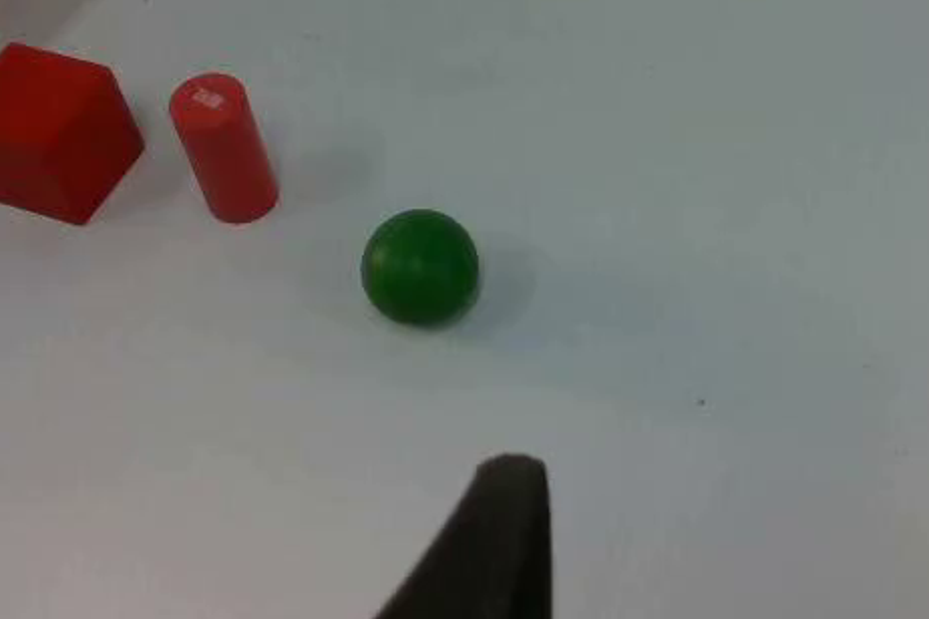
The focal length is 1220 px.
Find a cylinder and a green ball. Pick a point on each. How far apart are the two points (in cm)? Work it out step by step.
Cylinder: pixel (224, 151), depth ~ 47.2 cm
Green ball: pixel (421, 266), depth ~ 44.7 cm
Offset across the image ~ 9.0 cm
Depth offset = 47.2 - 44.7 = 2.5 cm
Total distance = sqrt(offset across the image**2 + depth offset**2) = sqrt(9.0**2 + 2.5**2) = 9.3 cm
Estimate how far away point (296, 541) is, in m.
0.415
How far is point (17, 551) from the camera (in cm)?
41.4
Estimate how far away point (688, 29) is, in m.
0.583
